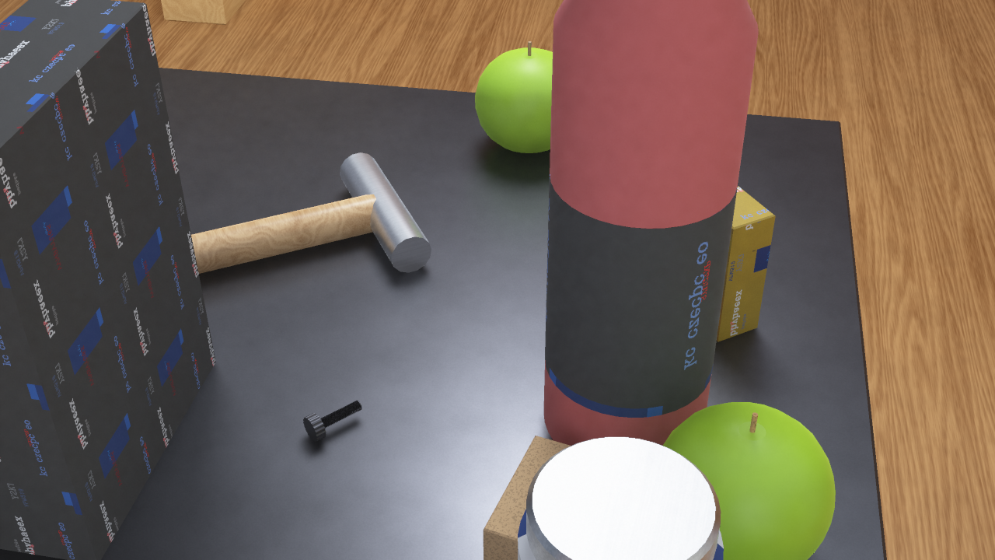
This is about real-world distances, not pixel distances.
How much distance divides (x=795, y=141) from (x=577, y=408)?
37.4 cm

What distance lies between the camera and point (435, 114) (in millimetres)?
927

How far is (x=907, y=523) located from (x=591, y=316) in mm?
966

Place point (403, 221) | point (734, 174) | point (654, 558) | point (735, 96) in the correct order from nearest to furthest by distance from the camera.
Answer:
point (654, 558) < point (735, 96) < point (734, 174) < point (403, 221)

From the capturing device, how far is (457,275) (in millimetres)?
763

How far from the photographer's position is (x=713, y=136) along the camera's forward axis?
0.512 m

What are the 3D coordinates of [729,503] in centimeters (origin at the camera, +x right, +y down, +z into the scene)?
(10.1, 9.7, 52.5)

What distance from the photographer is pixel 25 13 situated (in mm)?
553

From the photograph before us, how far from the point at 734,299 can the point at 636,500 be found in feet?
1.000

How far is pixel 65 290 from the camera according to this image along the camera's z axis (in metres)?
0.519

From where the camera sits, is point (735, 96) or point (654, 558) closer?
point (654, 558)

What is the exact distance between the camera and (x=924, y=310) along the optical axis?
67.27 inches

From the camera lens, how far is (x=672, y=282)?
0.552m

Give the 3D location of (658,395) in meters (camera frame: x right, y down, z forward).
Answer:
(0.080, 0.057, 0.594)

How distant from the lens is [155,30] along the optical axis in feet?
8.012

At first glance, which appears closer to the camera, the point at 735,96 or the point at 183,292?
the point at 735,96

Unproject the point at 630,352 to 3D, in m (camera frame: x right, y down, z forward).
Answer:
(0.063, 0.035, 0.576)

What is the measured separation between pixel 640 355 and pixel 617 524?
7.25 inches

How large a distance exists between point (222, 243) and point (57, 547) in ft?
0.774

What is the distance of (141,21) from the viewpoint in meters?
0.559

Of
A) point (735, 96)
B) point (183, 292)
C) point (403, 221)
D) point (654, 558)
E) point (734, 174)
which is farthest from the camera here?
point (403, 221)

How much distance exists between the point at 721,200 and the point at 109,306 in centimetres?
28.6
